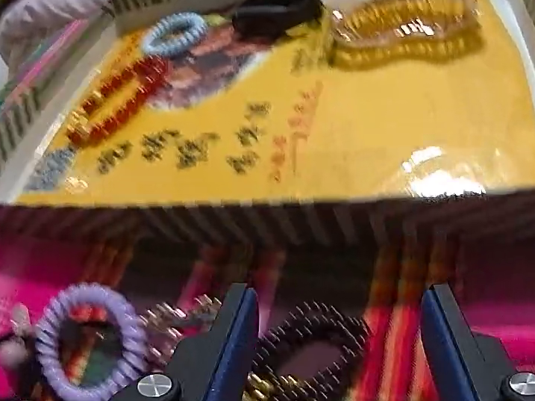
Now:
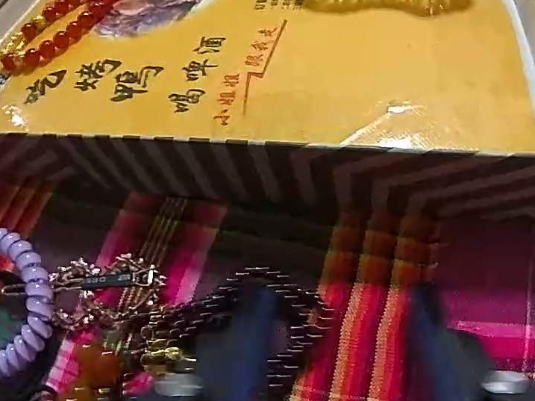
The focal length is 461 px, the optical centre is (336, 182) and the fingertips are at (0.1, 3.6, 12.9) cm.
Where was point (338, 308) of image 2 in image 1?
[381, 326]
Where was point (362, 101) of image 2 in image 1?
[392, 150]
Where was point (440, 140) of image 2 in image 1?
[460, 177]
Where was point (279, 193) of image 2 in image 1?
[327, 237]
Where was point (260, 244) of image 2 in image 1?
[315, 280]
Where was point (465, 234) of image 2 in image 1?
[485, 254]
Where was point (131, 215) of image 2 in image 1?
[206, 264]
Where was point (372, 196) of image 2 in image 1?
[404, 232]
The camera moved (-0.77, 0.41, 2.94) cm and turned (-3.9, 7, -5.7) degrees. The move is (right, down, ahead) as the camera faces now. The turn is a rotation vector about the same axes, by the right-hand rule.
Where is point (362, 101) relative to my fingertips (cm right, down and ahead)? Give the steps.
Match in image 1: (392, 150)
Lens distortion: small
Corrected for the turn = (392, 150) rotated by (3.9, -7, 5.7) degrees = (340, 122)
Shift in x = 340 - 362 = -22 px
Pixels from centre = 340 - 336 = 4 px
Depth = (focal length * move right - pixels from centre * move ahead) / shift = (461 * (-0.77) - 4 * 2.94) / (-22) = (-354.97 - 11.76) / (-22) = -366.73 / (-22) = 16.7 cm
Right of the camera = (x - centre x) * depth / focal length = (362 - 336) * 16.7 / 461 = 0.9 cm
Down from the camera = (y - centre y) * depth / focal length = (101 - 182) * 16.7 / 461 = -2.9 cm
From the fingertips = (right, down, depth) - fingertips = (0.9, -2.9, 16.7) - (0.1, 3.6, 12.9) = (0.8, -6.5, 3.8) cm
If I closed now, would that point be between the fingertips? no
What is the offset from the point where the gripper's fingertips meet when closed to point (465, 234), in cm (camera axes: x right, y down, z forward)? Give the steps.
Match in image 1: (485, 254)
Lens distortion: too large to triangulate
Depth ~ 13.9 cm
Right of the camera = (x - centre x) * depth / focal length = (465 - 336) * 13.9 / 461 = 3.9 cm
Down from the camera = (y - centre y) * depth / focal length = (234 - 182) * 13.9 / 461 = 1.6 cm
From the fingertips = (right, down, depth) - fingertips = (3.9, 1.6, 13.9) - (0.1, 3.6, 12.9) = (3.8, -2.0, 1.0) cm
If I closed now, would that point be between the fingertips? maybe
